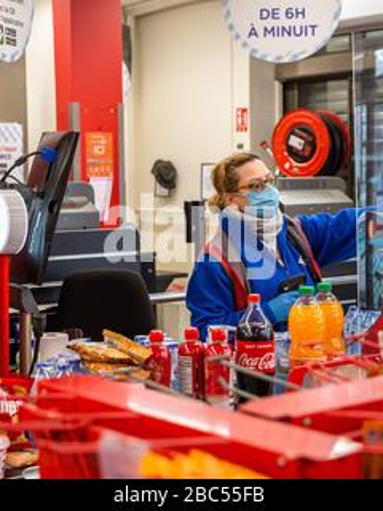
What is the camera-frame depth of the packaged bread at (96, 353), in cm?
267.6
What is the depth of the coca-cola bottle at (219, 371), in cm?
258.4
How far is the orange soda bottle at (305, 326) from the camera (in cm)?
304.7
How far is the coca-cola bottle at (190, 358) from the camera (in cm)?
261.1
